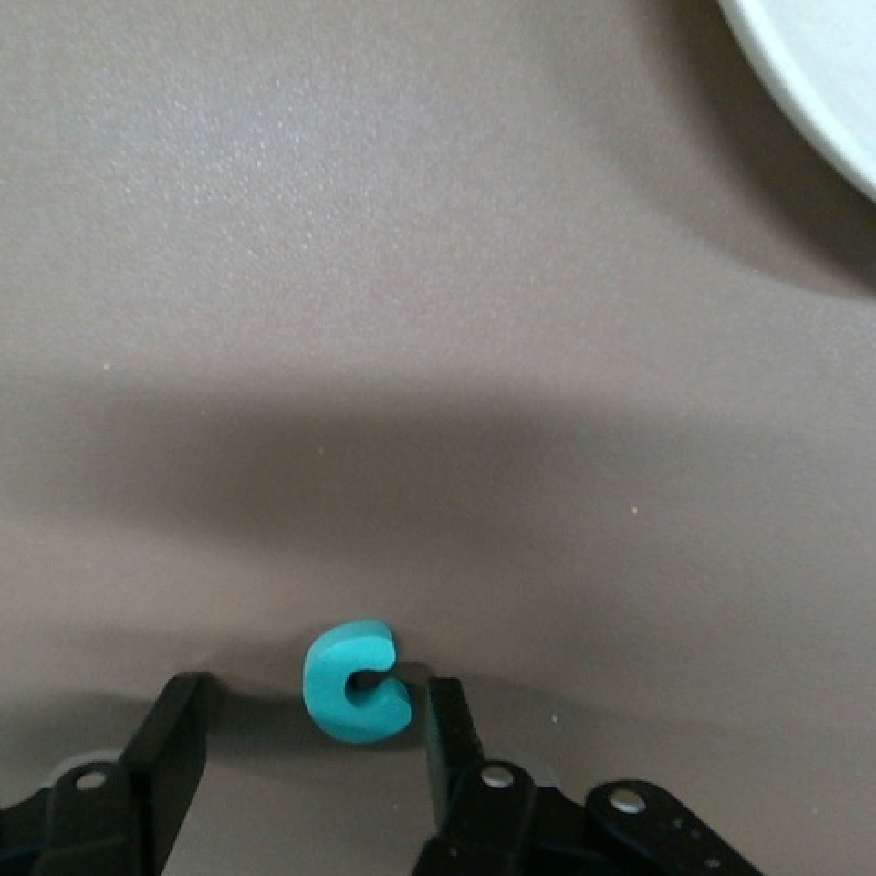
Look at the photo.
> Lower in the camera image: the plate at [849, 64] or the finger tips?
the finger tips
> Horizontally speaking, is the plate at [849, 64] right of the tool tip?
yes
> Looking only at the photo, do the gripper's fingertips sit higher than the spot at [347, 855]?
yes
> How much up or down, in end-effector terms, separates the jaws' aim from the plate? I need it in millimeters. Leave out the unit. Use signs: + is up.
+136
